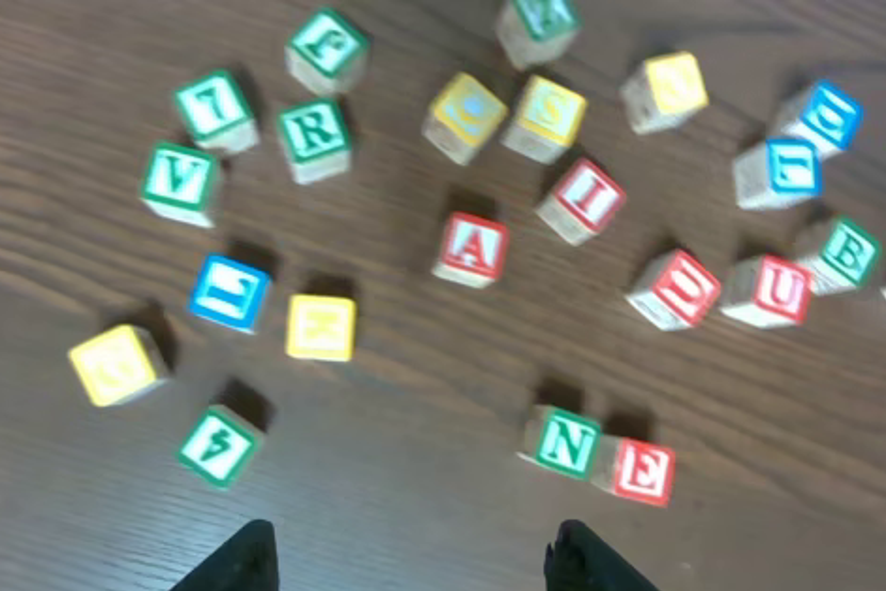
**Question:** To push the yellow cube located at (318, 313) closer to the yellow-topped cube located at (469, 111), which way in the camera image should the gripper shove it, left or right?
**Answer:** right

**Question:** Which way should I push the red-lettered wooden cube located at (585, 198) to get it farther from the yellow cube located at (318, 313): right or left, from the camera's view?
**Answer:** right

